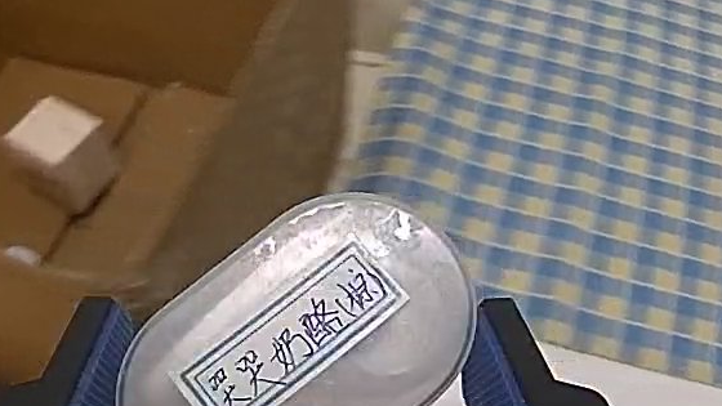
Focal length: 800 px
How far away from the viewer does the small pale cube at x=53, y=138 sit? Give it in centimetres. Reply in plain English.
The camera is separated from the small pale cube at x=53, y=138 by 48.4 centimetres.

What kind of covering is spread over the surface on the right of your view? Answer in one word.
Tablecloth

Determine the physical width of the small pale cube at x=53, y=138. Give it in centimetres. Reply in plain English.
From the image, the width of the small pale cube at x=53, y=138 is estimated at 7.2 centimetres.

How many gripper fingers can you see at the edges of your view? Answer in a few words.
Two fingers

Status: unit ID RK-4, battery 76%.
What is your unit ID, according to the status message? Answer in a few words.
RK-4

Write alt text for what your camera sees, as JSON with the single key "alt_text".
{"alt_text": "A clear, rounded container with a handwritten Chinese label between two blue and black gripper fingers, with a cardboard box and a blue and yellow checked cloth behind it."}

What depth does the camera see the open cardboard box at x=27, y=9 at? Give it in centimetres. Reply in plain English.
The distance between the camera and the open cardboard box at x=27, y=9 comes out to 56.8 centimetres.

